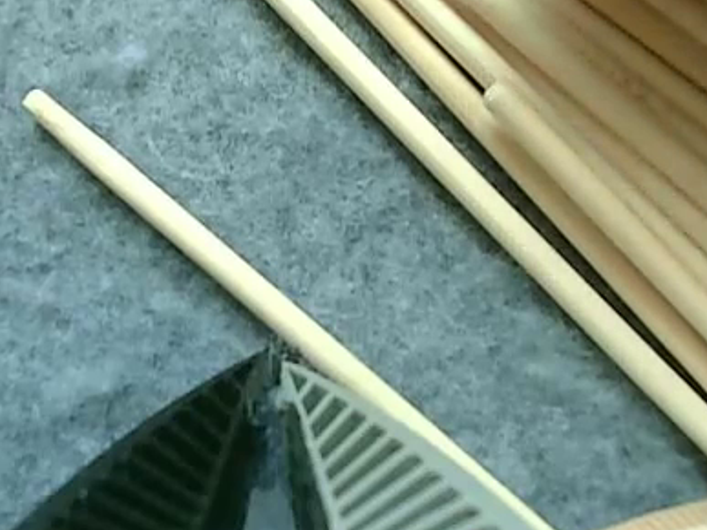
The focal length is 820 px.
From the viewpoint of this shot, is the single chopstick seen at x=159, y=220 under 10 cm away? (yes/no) no
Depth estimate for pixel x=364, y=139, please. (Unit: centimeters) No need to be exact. Around 14 cm.
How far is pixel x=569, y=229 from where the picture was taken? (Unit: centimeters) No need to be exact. Its depth is about 13 cm.
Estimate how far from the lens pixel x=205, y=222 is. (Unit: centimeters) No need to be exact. It's about 14 cm away.
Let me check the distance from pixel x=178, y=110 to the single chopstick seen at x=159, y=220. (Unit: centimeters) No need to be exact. 2 cm
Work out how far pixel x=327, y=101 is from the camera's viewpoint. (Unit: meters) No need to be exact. About 0.14 m from the camera.
